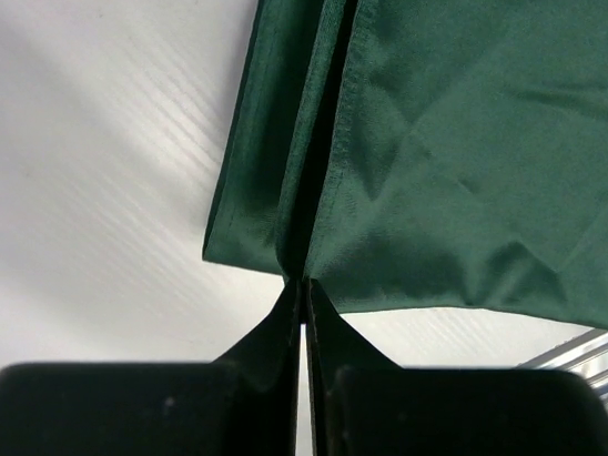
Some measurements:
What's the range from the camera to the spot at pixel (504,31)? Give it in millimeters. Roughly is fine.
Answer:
157 millimetres
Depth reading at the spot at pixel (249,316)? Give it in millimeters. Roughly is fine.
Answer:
227 millimetres
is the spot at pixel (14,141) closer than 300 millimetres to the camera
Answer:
yes
